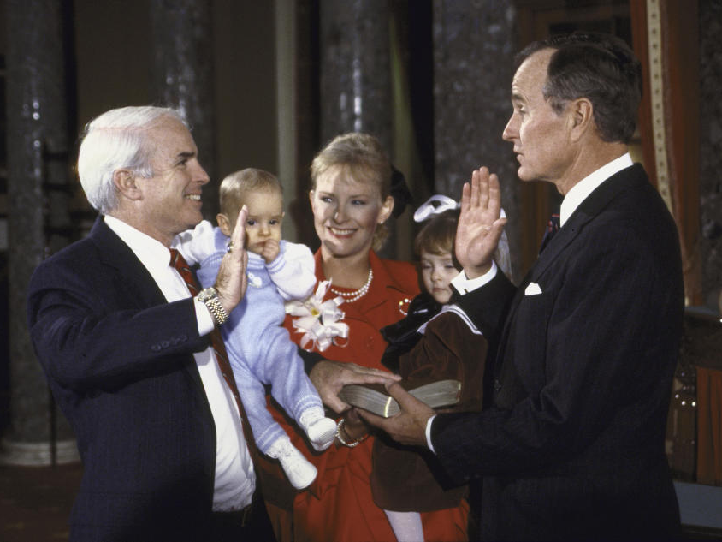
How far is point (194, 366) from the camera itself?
2.03 m

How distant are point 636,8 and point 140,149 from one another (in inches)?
118

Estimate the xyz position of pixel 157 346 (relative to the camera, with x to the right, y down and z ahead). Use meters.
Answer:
(-0.48, 0.18, 1.84)

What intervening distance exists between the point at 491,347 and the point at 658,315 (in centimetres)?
61

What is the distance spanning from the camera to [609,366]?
1729mm

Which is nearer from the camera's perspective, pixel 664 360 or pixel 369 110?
pixel 664 360

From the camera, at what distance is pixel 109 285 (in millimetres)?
1965

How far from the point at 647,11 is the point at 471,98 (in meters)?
1.59

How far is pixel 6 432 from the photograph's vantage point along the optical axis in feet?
19.2

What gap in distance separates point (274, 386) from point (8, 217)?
13.2ft

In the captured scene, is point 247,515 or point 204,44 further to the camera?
point 204,44

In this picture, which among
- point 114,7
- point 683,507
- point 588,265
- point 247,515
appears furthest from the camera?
point 114,7

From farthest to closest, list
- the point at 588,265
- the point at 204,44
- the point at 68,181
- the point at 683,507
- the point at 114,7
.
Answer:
1. the point at 114,7
2. the point at 68,181
3. the point at 204,44
4. the point at 683,507
5. the point at 588,265

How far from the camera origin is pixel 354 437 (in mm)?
2352

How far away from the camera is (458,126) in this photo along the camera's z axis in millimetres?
3097

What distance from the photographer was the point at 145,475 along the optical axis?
6.35ft

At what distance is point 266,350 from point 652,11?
9.63 feet

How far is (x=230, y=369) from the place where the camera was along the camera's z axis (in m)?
2.19

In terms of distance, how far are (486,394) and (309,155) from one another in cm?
236

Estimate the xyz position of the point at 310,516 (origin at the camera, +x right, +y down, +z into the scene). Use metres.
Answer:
(-0.16, 0.75, 2.38)

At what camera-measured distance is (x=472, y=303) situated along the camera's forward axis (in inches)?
89.5

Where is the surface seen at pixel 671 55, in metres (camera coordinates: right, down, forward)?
(1.64, -1.14, 4.09)

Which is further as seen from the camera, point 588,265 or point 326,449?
point 326,449
